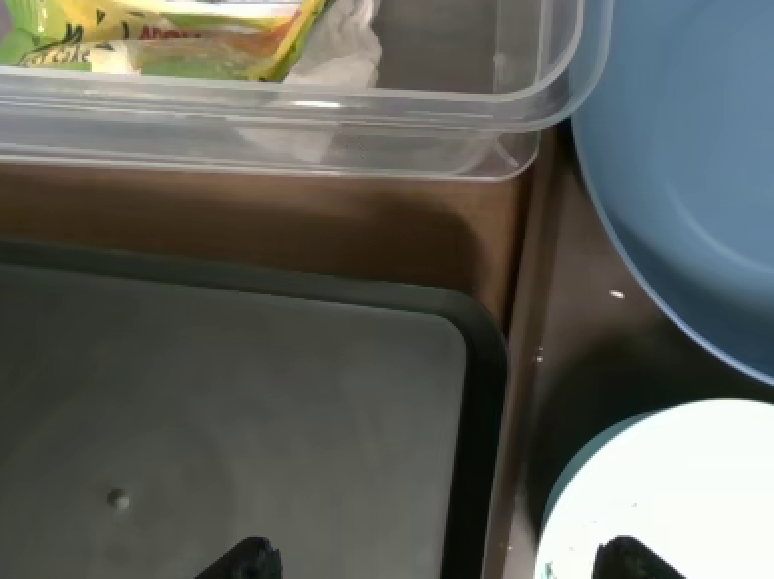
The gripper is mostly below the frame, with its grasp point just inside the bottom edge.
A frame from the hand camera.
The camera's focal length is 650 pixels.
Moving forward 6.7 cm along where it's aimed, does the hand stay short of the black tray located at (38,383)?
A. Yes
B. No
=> A
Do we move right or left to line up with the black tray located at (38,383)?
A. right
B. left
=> B
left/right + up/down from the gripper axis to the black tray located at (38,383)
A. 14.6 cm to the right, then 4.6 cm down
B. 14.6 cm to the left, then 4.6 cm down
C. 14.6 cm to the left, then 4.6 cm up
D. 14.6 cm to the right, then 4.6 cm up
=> B
